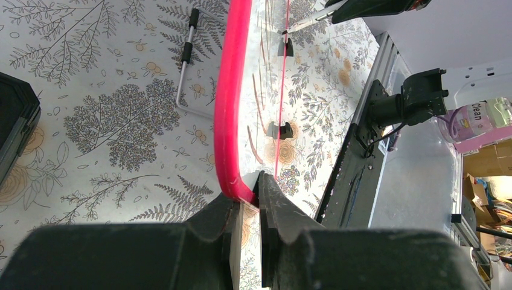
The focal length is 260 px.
<question>fingertips to the marker @ (301, 24), forward component along the gripper's axis only? A rough figure will do.</question>
<answer>204 mm in the pointing direction.</answer>
<question>If the gripper moves 550 mm in the direction it points, is it still short of the black grip @ (187, 49), or not?</question>
<answer>No</answer>
<question>The black grip @ (187, 49), left or right of the fingertips, and how much? A rough figure will do.</question>
<answer>It comes to 87 mm left.</answer>
<question>How far left/right must the TCP travel to sit in line with the marker @ (301, 24)? A rough figure will do.</question>
<answer>51 mm right.</answer>
